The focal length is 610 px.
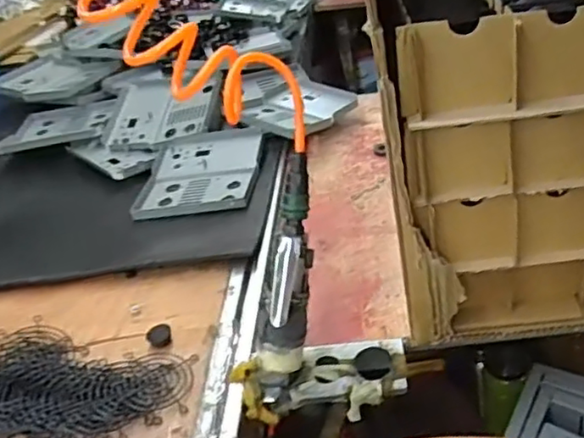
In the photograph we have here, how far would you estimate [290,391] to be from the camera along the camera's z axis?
0.584m

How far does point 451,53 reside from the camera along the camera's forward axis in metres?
0.441

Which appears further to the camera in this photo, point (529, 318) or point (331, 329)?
point (331, 329)

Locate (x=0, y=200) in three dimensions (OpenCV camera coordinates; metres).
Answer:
(-0.406, -0.031, 0.961)

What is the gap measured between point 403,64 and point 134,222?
513mm

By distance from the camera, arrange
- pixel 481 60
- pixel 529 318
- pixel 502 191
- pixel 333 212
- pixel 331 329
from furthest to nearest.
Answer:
1. pixel 333 212
2. pixel 331 329
3. pixel 529 318
4. pixel 502 191
5. pixel 481 60

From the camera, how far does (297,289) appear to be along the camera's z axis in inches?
22.13

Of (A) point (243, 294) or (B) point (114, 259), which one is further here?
(B) point (114, 259)

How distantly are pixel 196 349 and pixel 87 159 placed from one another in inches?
17.89

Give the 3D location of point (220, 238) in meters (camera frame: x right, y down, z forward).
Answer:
(-0.083, 0.022, 0.791)

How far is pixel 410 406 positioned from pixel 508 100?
586 millimetres

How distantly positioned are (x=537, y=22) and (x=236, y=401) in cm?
41.8

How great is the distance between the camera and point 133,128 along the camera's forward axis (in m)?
1.021

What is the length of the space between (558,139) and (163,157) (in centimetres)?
62.9

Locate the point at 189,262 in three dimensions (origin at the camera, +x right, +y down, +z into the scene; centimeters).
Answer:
(-11.6, 4.9, 76.6)

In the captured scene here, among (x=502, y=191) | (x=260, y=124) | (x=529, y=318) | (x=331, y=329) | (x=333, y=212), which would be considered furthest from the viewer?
(x=260, y=124)

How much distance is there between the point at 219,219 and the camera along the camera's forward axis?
2.681ft

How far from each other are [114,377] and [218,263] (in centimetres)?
17.1

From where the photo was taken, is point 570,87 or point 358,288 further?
point 358,288

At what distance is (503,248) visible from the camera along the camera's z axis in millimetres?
527

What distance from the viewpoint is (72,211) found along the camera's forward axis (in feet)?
2.968

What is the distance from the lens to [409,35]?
431 mm

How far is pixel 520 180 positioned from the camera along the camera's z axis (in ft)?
1.628
